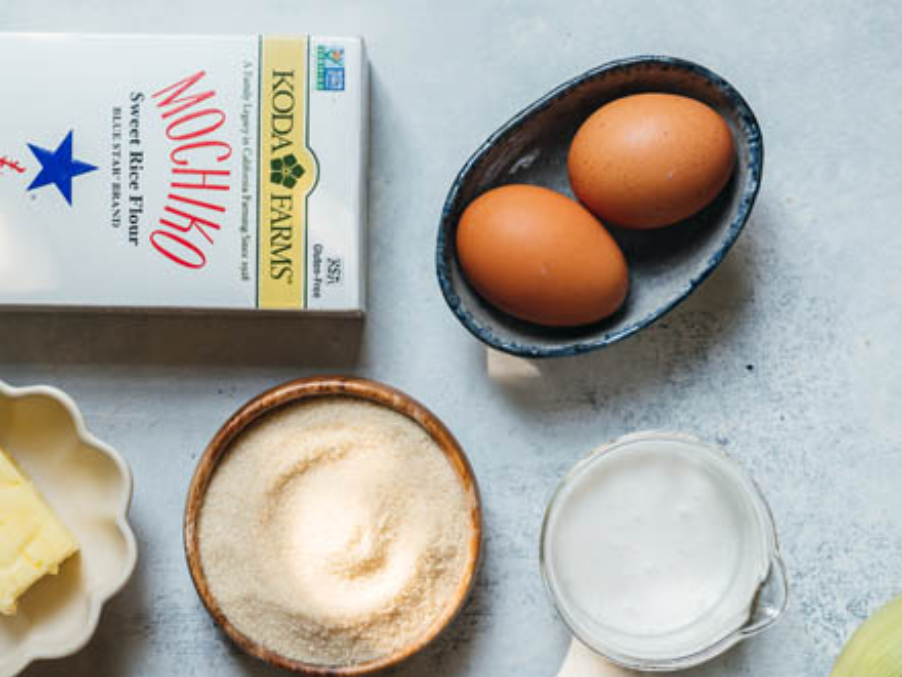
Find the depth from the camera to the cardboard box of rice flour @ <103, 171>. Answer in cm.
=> 53.4
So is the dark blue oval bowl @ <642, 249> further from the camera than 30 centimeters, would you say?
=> Yes.
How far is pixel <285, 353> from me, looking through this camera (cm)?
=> 56.7
